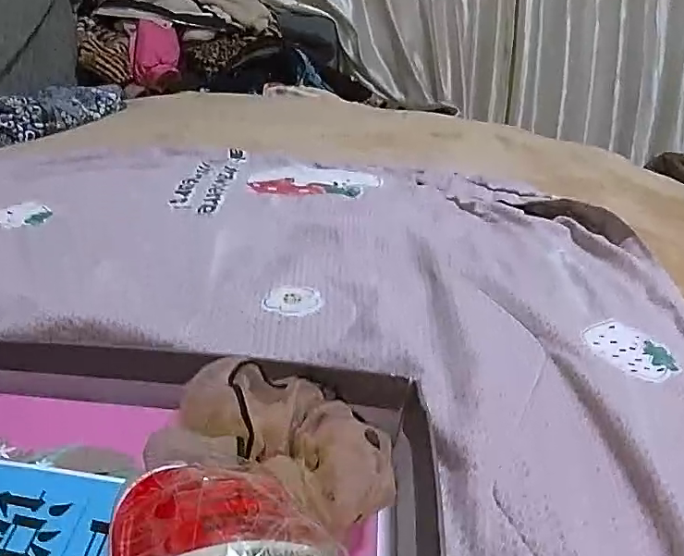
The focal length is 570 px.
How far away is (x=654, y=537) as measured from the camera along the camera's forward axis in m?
0.207

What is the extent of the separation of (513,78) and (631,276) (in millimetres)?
2088

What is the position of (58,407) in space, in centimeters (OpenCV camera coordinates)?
(-13.5, 5.8, 24.3)

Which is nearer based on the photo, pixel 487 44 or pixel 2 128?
pixel 2 128

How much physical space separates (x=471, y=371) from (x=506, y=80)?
91.05 inches

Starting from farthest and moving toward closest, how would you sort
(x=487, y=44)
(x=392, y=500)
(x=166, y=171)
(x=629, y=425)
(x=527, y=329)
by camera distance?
(x=487, y=44), (x=166, y=171), (x=527, y=329), (x=629, y=425), (x=392, y=500)

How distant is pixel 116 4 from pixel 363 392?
5.536ft

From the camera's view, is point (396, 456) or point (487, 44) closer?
point (396, 456)

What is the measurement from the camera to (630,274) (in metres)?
0.469

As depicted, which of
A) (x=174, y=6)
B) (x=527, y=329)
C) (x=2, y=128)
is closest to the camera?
(x=527, y=329)

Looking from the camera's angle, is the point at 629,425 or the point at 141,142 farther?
the point at 141,142

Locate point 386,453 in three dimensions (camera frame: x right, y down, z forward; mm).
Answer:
(16, 57, 182)

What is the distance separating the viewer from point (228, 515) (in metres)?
0.100

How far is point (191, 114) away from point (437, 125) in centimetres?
50.8

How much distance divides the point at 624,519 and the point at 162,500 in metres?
0.207

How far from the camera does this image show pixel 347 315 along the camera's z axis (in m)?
0.332

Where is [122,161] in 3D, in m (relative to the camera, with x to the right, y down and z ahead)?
(-0.253, -0.152, 0.645)

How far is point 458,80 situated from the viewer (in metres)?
2.320

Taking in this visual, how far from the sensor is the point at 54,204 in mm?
500

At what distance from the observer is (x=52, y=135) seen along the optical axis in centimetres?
97.7

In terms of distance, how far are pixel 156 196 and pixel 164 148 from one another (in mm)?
204

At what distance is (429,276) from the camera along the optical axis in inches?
15.38

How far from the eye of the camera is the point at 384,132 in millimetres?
1026
